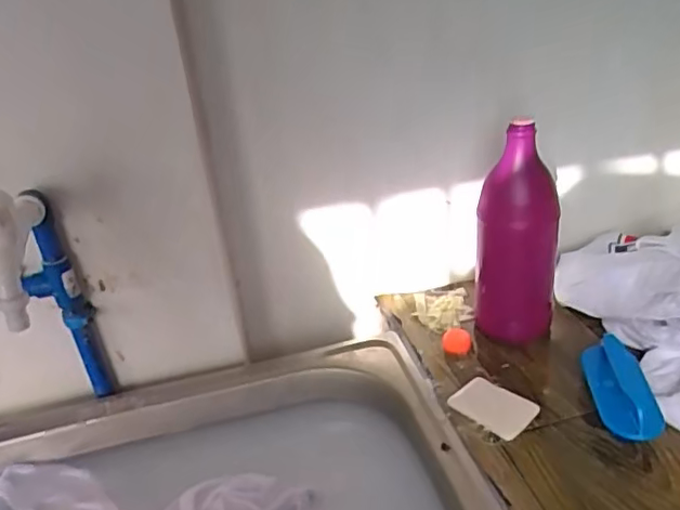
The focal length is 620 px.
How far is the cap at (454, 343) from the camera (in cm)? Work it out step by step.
Edge pixels: (441, 341), (471, 341)
Real span: about 3.5 cm
Apparent span = 471 - 441 = 30 px
Depth = focal length * real span / apparent span = 620 * 3.5 / 30 = 72.3 cm
